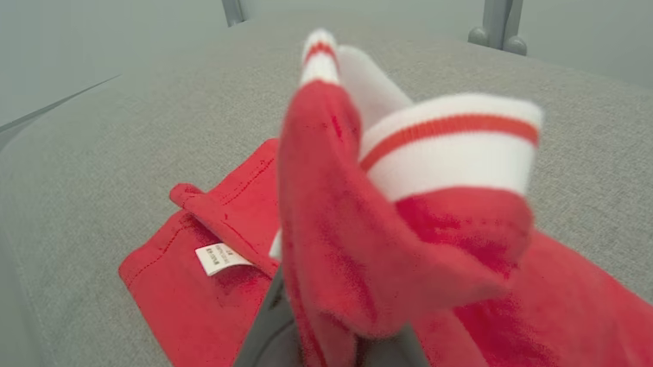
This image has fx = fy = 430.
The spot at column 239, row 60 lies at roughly 51 cm from the camera.
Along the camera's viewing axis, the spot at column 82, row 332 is 28 cm out.
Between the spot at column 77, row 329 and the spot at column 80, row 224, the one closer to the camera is the spot at column 77, row 329.
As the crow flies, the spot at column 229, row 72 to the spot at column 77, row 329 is 31 cm.
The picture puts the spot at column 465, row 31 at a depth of 77 cm.
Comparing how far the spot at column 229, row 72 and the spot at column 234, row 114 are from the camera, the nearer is the spot at column 234, row 114.
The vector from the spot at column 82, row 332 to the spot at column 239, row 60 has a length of 34 cm.
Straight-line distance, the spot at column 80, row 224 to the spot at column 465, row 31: 68 cm.
